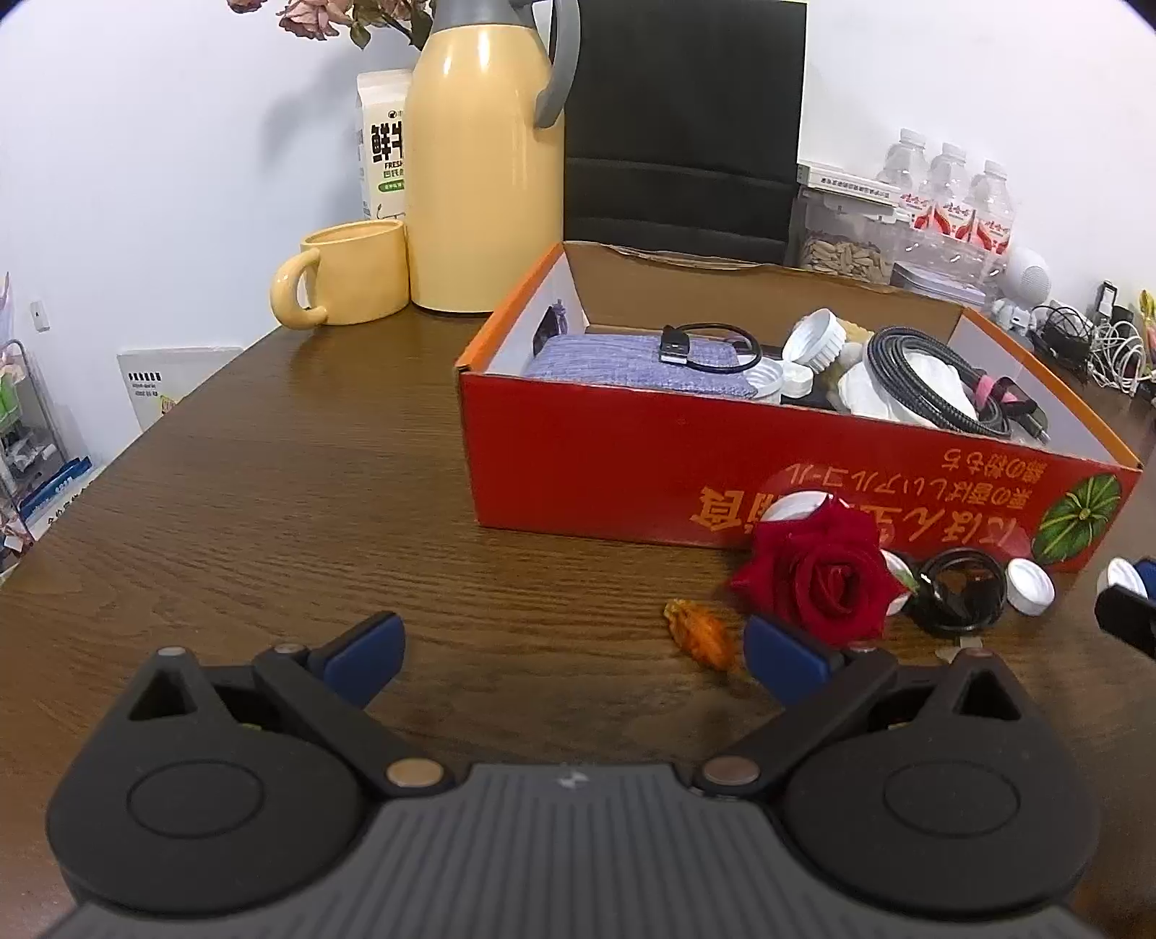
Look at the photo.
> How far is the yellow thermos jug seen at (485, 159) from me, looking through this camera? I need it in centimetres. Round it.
36
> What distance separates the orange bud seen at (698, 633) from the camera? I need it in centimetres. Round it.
17
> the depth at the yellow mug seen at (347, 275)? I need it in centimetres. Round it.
40
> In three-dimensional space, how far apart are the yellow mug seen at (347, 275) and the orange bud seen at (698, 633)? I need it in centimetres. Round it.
40
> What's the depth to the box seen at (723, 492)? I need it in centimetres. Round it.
20
